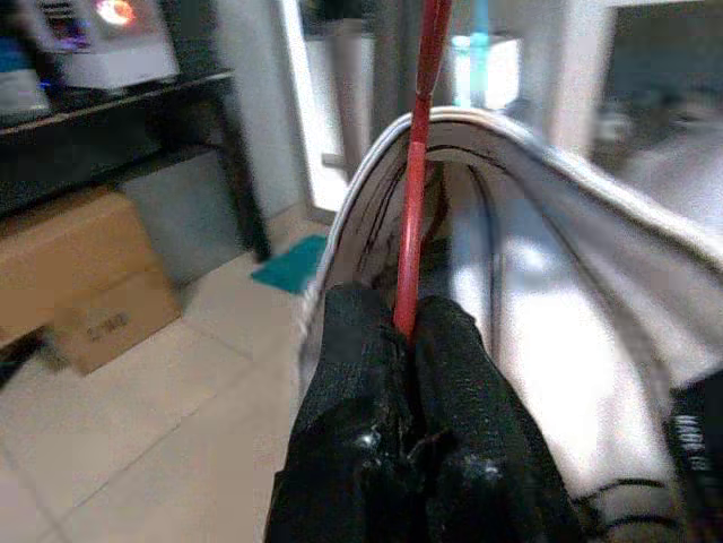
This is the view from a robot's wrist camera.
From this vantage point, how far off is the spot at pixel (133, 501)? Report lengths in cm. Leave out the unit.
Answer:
90.0
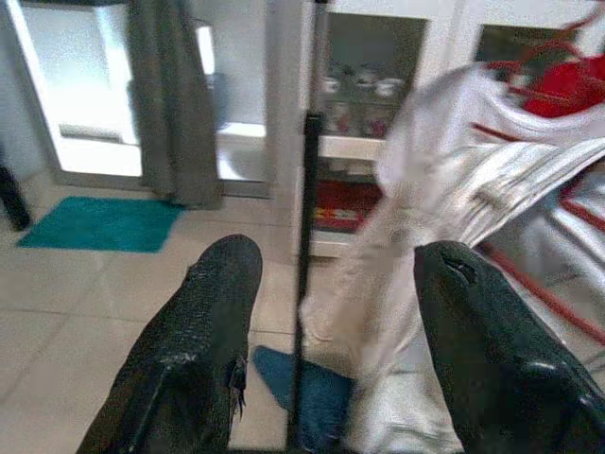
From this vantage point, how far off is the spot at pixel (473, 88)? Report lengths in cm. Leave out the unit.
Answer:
50.3
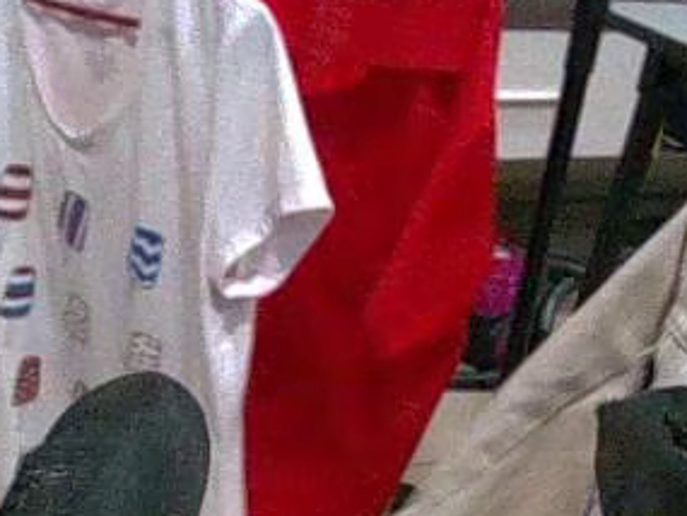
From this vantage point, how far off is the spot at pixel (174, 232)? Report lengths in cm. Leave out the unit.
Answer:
75.5
